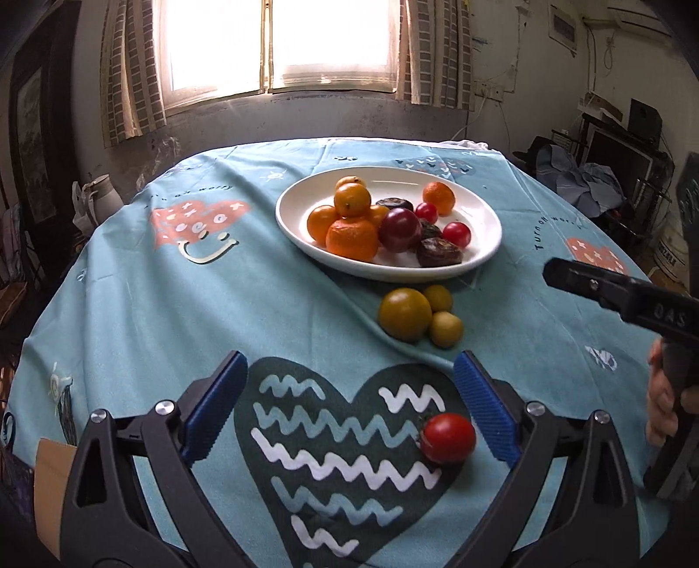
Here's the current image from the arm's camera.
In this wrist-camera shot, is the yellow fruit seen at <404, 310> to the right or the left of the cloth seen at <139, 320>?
right
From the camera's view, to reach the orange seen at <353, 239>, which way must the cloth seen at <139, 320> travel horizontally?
right
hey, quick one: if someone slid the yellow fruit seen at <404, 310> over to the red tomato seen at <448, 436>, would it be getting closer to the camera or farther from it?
closer
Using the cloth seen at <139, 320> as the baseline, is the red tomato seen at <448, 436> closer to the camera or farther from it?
closer
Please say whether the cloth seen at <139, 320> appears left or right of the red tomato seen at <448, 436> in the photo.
left
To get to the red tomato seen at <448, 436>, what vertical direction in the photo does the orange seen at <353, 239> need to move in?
down
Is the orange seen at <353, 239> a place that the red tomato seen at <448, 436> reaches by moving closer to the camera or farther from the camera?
farther
